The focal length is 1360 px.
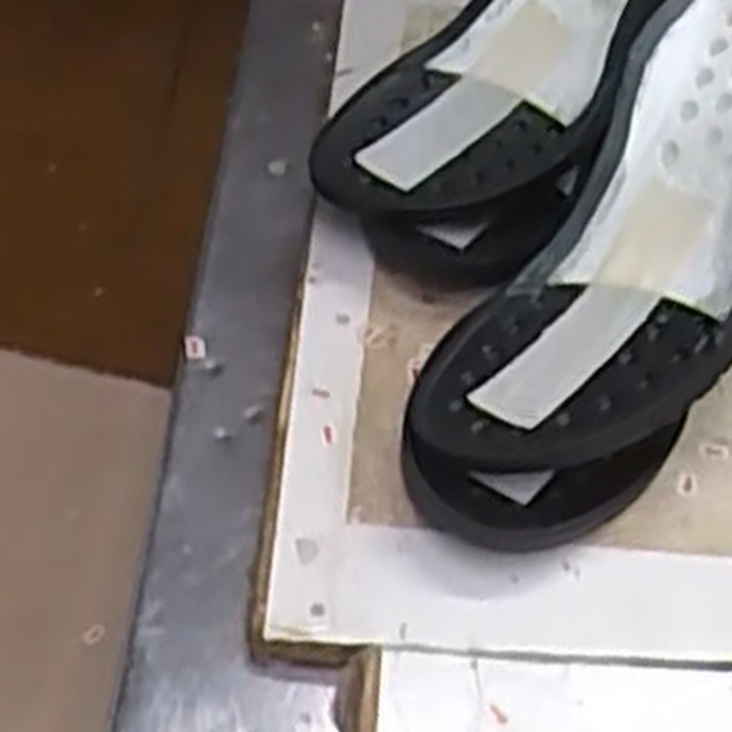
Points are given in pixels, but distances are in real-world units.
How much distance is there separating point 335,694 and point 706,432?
0.579 ft

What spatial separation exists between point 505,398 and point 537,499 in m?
0.04

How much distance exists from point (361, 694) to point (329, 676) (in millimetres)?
25

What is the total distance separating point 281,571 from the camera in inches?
18.24

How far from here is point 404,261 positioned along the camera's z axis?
56.4 cm

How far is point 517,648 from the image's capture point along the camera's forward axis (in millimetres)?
442

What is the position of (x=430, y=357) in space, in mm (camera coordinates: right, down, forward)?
(24, -3, 514)

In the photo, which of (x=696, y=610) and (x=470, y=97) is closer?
(x=696, y=610)

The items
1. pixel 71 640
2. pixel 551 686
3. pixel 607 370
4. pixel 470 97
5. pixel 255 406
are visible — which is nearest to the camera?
pixel 551 686

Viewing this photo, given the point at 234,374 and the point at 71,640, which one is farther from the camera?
the point at 71,640

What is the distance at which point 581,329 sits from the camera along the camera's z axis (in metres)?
0.51

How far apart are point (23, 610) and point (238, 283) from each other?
0.832 feet

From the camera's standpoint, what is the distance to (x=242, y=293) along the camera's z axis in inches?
23.04

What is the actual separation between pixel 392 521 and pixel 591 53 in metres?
0.24

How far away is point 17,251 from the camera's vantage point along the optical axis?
184.3 cm

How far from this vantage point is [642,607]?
0.46 meters

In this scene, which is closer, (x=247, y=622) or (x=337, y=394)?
(x=247, y=622)

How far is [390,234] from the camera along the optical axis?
0.56 metres

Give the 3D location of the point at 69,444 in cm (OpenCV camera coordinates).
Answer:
(-17.5, 4.6, 81.0)

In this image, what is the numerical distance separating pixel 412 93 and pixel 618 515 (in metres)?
0.22

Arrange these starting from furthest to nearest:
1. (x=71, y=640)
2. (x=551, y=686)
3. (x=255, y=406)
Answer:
(x=71, y=640)
(x=255, y=406)
(x=551, y=686)

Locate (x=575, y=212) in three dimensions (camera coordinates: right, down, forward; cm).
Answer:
(8.2, -6.0, 53.3)

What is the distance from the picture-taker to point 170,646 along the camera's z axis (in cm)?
46.2
